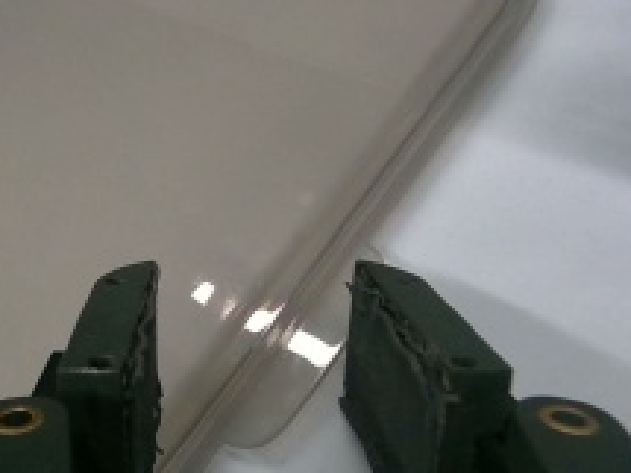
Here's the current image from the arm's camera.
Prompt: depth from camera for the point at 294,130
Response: 14.6 cm.

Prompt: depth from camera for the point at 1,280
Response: 13.9 cm.

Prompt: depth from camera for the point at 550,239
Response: 12.0 cm.

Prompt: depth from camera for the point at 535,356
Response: 10.9 cm.

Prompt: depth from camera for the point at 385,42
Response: 15.6 cm.

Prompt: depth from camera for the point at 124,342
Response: 7.4 cm.

